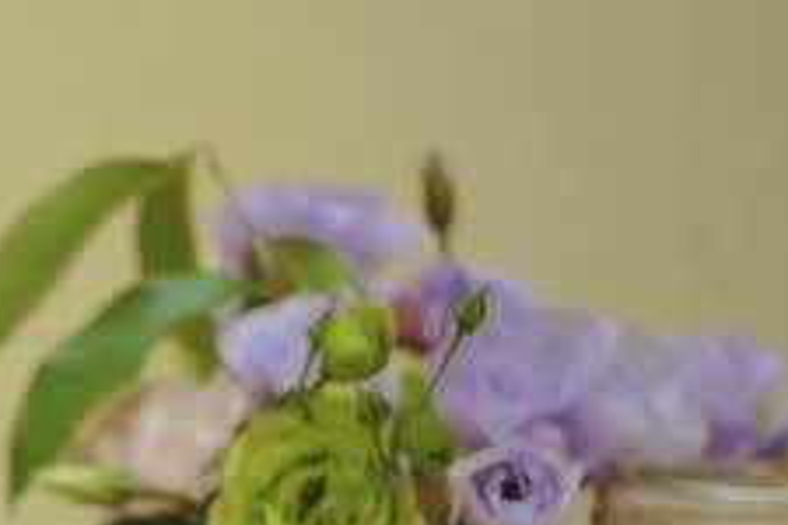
I want to know how far the floral bouquet at 341,460 is from the camera.
=> 88.9 centimetres
Give me the range from the camera to the green leaf at 103,362.
=> 93.9 centimetres
How far from the camera would you say the point at 688,295 is?
=> 100.7 centimetres
depth from camera for the point at 478,82
=> 102.7 centimetres
What's the spatial distance between the floral bouquet at 341,460 and the green leaf at 103,362?
=> 8.2 centimetres
What's the camera's distance to the point at 33,460?
=> 94.7 centimetres
What depth would a depth sensor at the camera report for the point at 642,267?
=> 101.2 centimetres
